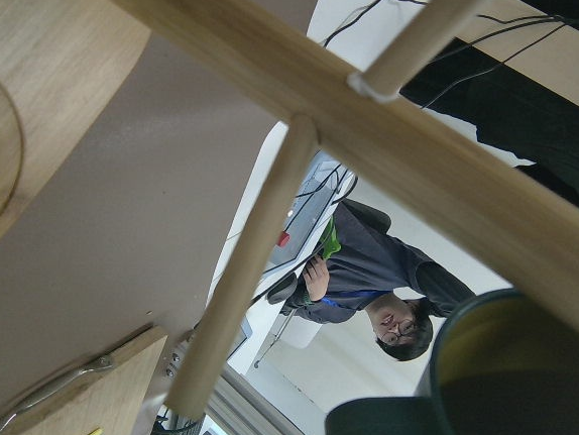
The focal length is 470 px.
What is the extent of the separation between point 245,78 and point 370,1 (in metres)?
0.591

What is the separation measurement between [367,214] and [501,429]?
4.996 ft

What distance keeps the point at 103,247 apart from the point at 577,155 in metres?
1.118

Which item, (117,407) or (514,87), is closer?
(117,407)

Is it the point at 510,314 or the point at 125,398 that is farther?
the point at 125,398

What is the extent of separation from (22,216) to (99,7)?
11.4cm

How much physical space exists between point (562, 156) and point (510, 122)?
14.4 cm

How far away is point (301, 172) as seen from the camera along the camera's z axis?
12.4 cm

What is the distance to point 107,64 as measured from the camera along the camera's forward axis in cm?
21.3

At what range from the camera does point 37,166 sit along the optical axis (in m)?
0.217

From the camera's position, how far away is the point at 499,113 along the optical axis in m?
1.141

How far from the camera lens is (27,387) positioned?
0.347 metres

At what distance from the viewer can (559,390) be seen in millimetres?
164

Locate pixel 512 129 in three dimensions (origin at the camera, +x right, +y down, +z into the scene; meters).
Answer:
(0.549, -0.216, 1.145)

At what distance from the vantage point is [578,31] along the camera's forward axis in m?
0.772

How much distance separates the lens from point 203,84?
0.954 ft

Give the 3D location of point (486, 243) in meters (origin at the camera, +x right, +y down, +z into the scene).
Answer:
(0.047, 0.006, 0.111)

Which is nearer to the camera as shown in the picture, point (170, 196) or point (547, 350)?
point (547, 350)

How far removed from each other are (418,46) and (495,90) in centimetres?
114.6

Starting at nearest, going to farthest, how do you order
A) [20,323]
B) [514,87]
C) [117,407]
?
[20,323], [117,407], [514,87]

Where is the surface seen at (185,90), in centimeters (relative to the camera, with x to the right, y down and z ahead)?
(-6.2, -7.5, 28.0)

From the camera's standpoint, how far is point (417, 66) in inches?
4.41

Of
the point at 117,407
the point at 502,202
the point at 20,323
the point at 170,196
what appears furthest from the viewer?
the point at 117,407
